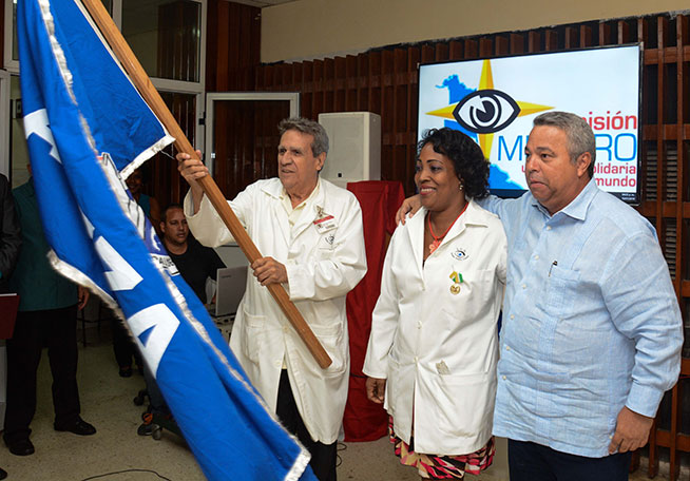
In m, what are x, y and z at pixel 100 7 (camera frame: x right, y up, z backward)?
(-0.64, 0.61, -1.82)

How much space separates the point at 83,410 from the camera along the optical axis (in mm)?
4902

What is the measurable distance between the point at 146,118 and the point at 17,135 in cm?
485

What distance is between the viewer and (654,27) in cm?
409

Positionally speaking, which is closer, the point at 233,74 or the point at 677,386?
the point at 677,386

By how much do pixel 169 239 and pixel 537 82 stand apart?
2593mm

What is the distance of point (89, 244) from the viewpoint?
1706 mm

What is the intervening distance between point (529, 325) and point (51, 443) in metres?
3.37

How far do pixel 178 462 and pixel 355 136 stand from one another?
7.55 ft

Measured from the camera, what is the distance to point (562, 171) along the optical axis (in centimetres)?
204

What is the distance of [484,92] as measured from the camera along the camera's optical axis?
4.50 m

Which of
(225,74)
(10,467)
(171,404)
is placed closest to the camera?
(171,404)

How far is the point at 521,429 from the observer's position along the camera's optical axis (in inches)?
84.0

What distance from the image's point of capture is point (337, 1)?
5.87m

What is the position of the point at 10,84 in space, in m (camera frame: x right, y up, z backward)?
(-2.52, 1.17, -5.26)

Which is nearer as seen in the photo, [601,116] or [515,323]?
[515,323]

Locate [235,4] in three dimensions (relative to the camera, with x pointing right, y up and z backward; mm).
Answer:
(-1009, 2180, -6473)

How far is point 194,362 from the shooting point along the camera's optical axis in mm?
1645

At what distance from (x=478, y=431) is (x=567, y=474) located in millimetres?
348

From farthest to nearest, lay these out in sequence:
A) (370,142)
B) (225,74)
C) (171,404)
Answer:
1. (225,74)
2. (370,142)
3. (171,404)

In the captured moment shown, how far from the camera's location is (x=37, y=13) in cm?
176

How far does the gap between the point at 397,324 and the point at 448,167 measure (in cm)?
61

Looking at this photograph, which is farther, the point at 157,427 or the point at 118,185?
the point at 157,427
